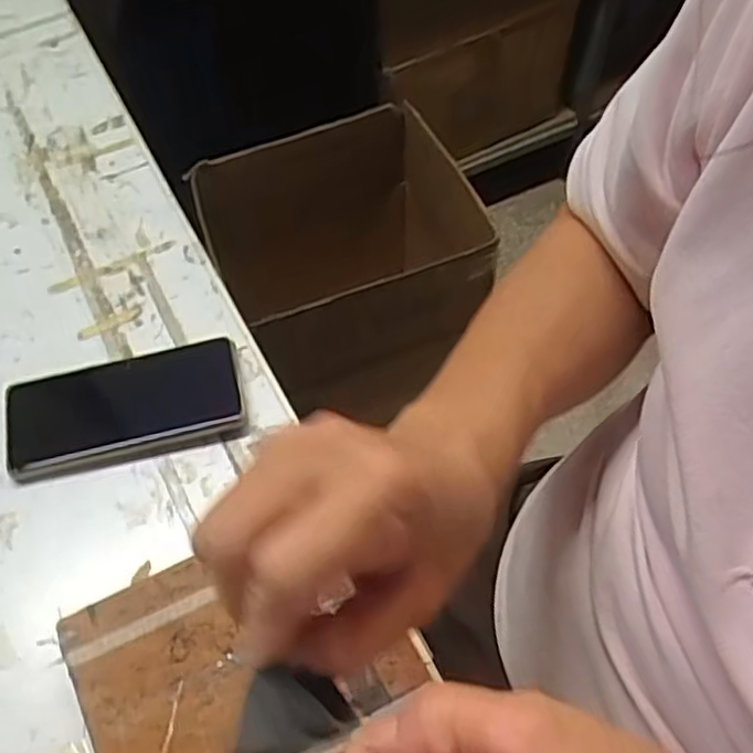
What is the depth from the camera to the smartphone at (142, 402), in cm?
49.2
